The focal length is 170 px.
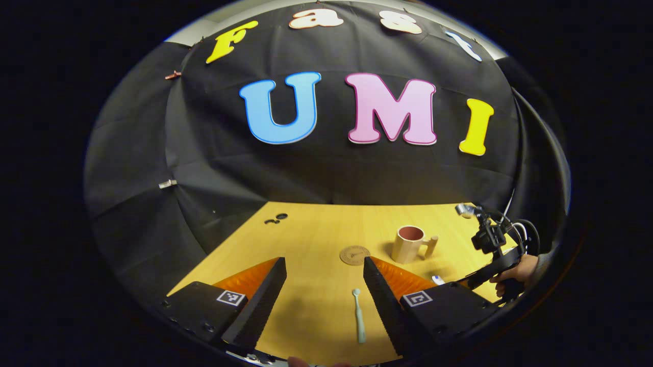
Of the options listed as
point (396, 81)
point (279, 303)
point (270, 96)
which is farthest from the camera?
point (270, 96)

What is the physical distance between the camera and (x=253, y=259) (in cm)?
43.1

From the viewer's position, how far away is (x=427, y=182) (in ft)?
2.065

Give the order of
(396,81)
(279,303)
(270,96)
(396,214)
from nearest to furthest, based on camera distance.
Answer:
(279,303)
(396,81)
(270,96)
(396,214)

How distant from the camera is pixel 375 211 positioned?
68.8cm

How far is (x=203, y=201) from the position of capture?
0.648 meters

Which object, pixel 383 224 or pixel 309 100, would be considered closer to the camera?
pixel 309 100

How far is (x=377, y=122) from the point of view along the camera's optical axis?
0.532 metres

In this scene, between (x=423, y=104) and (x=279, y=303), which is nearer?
(x=279, y=303)

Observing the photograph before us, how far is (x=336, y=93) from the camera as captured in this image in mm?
495

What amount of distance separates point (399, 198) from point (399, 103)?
1.508ft

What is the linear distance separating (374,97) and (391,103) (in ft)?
0.213

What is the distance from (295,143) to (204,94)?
57.9cm

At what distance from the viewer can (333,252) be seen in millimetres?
469

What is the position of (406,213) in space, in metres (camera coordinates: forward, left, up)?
(0.638, -0.352, -0.126)

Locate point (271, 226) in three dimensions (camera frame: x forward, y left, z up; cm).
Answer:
(60.7, 21.6, -17.6)

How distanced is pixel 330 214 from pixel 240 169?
0.474 m

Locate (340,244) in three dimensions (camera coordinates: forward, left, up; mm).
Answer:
(505, -49, -212)

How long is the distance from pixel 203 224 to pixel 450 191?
125.2 cm

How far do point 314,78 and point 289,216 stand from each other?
641mm

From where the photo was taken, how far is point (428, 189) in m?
0.645

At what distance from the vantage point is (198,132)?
1.901ft

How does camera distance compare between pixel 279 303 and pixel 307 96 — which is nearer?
pixel 279 303
